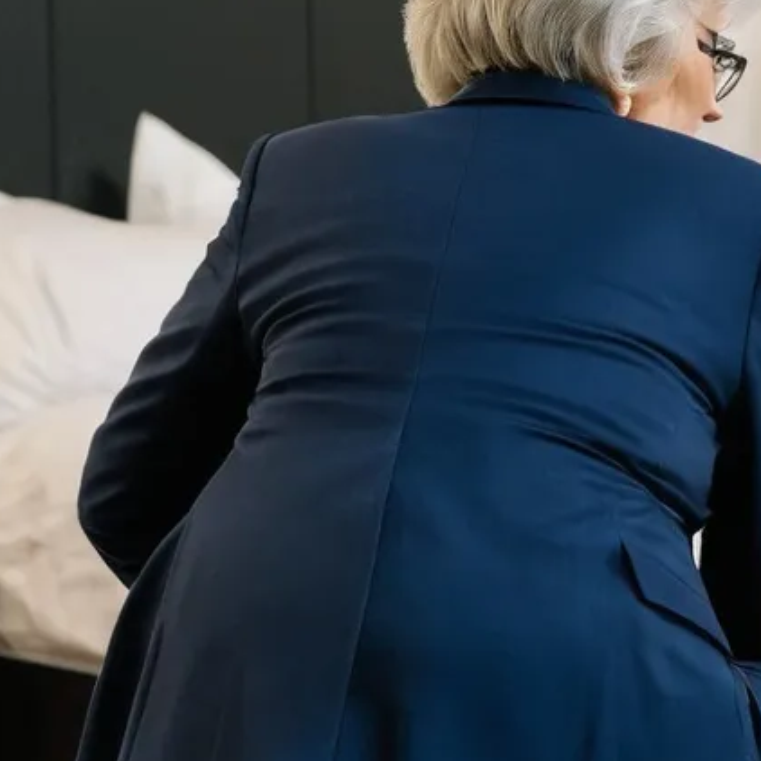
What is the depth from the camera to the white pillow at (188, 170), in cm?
345.9
